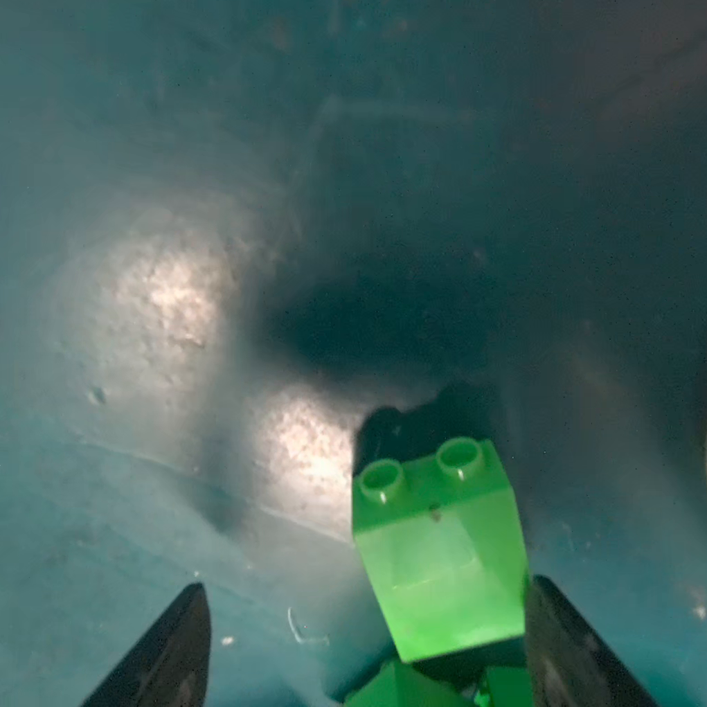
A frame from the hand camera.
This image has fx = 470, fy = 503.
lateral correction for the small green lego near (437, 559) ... right
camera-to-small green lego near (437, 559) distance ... 0.09 m
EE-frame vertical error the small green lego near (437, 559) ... up 0.01 m
